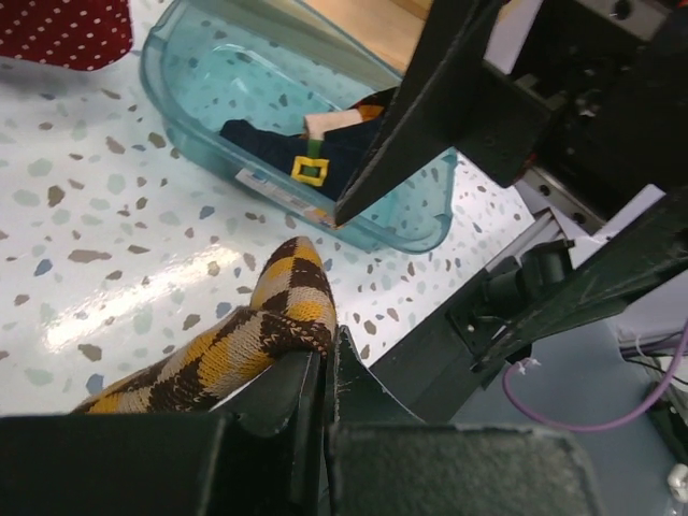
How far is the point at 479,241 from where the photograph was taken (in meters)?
0.668

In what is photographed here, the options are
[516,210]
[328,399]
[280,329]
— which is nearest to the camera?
[328,399]

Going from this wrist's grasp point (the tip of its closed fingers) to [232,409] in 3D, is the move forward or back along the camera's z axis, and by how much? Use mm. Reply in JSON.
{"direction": "back", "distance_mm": 73}

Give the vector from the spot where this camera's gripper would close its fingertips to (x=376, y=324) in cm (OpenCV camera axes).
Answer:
(3.9, 5.1, 35.5)

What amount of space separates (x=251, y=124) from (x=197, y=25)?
0.143 metres

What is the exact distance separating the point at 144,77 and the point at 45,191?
0.426ft

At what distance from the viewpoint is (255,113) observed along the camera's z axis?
0.507 meters

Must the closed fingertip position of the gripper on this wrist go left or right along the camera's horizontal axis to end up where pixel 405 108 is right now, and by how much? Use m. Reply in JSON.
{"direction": "right", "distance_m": 0.030}

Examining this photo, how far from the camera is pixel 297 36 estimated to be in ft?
1.789

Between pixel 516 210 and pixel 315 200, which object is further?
pixel 516 210

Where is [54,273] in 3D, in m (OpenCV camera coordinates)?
(-0.244, 0.010, 0.341)

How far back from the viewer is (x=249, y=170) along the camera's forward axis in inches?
15.13

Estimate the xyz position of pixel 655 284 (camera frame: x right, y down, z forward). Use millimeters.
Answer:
(119, 9, 162)

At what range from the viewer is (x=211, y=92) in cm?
48.1

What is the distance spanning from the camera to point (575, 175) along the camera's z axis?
18.9 cm

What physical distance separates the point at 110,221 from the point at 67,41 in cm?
14.7

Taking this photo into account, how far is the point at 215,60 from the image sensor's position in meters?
0.500

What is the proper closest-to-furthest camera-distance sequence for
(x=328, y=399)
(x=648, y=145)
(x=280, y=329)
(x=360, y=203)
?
(x=328, y=399), (x=280, y=329), (x=648, y=145), (x=360, y=203)

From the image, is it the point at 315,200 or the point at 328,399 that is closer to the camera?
the point at 328,399

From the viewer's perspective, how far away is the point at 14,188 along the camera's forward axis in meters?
0.345

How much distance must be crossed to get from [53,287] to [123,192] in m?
0.105

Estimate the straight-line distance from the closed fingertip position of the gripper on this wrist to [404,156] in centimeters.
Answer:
8.7

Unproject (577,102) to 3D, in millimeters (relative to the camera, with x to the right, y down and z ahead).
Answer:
(91, -63, 166)

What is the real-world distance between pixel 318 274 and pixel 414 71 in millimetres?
89

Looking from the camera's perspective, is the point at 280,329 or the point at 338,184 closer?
the point at 280,329

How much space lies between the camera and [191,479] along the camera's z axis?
0.101ft

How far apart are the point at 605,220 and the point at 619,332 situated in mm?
763
